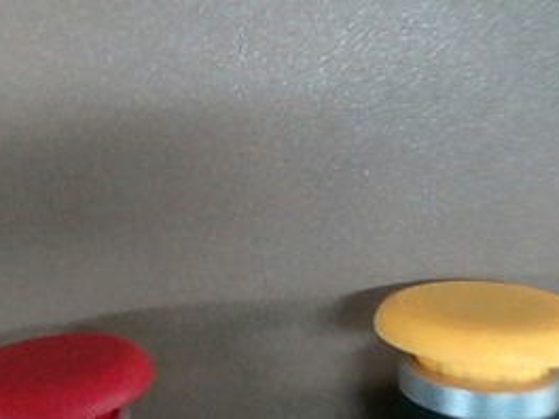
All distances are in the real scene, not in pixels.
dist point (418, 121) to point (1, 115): 81 mm
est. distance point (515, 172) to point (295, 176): 42 mm
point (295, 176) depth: 164 mm
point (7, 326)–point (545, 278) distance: 108 mm
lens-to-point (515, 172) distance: 169 mm
